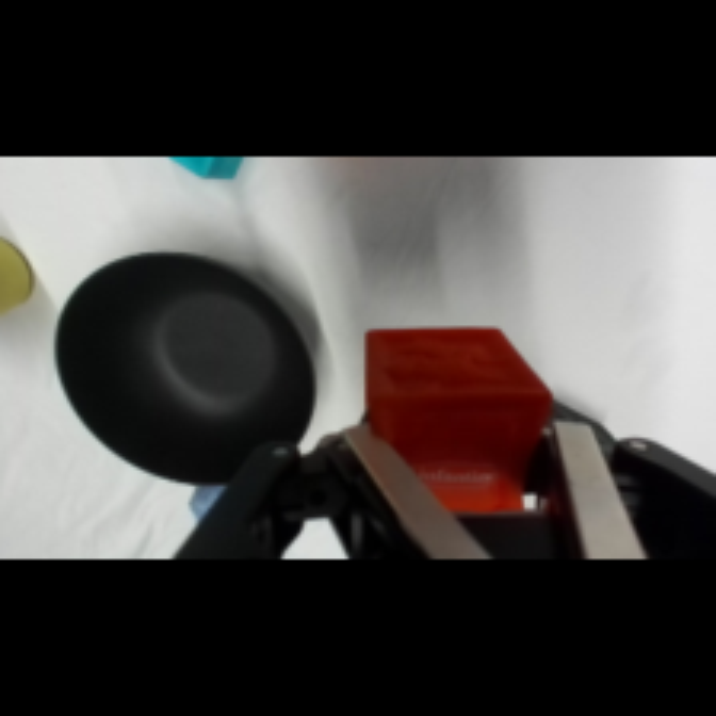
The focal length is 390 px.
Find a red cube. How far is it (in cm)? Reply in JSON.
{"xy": [465, 407], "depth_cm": 11.0}
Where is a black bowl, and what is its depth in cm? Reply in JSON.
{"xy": [180, 365], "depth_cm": 32.4}
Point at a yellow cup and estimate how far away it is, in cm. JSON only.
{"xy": [17, 273], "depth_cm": 28.6}
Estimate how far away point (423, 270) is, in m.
0.291
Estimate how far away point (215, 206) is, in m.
0.278
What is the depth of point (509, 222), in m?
0.277
